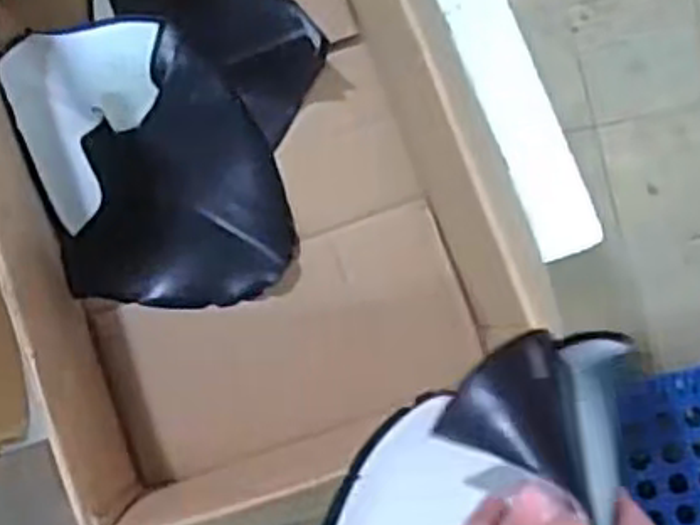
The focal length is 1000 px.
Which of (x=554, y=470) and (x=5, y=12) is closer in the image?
(x=554, y=470)

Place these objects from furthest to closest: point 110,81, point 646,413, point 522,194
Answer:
1. point 646,413
2. point 522,194
3. point 110,81

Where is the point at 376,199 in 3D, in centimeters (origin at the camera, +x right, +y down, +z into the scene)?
(2.0, -5.2, 83.3)

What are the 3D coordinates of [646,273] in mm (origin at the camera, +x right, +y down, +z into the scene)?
(462, 15, 1662)

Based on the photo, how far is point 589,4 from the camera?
65.50 inches

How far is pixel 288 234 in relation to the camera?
83.1 centimetres

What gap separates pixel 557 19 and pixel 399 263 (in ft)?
3.179

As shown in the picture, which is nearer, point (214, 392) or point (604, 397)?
point (604, 397)

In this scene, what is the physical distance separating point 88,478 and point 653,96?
124.9 centimetres

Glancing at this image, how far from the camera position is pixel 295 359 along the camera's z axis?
2.738ft

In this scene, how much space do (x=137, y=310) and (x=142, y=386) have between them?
6.2cm

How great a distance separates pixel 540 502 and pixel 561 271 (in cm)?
129.7

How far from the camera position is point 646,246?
165.8 centimetres

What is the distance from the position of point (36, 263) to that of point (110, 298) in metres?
0.111

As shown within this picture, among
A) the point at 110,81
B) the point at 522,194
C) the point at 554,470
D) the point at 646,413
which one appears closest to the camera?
the point at 554,470

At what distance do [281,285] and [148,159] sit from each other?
15.2 centimetres

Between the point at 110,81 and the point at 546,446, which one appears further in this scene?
the point at 110,81

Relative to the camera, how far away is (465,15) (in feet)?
2.838

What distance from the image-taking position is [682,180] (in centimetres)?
164.2

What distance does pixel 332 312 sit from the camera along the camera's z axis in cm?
83.6

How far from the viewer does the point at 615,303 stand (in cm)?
167.6

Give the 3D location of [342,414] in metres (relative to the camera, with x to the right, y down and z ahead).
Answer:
(-0.007, 0.124, 0.830)

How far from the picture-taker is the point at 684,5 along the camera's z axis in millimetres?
1654
